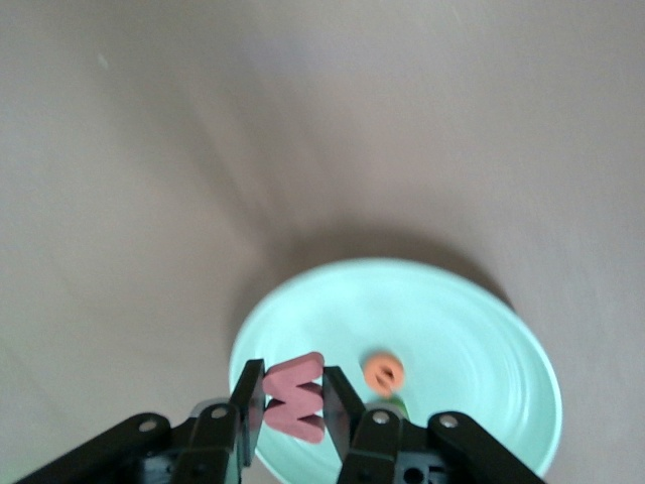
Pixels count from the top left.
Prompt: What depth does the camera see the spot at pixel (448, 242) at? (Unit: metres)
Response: 0.221 metres

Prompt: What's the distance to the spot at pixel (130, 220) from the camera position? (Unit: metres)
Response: 0.258 metres

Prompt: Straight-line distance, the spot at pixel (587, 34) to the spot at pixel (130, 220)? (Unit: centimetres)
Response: 27.4 centimetres

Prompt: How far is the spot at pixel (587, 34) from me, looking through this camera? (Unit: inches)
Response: 7.0 inches

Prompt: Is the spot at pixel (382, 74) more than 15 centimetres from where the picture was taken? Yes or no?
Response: Yes

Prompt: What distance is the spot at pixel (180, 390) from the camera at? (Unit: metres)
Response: 0.300 metres

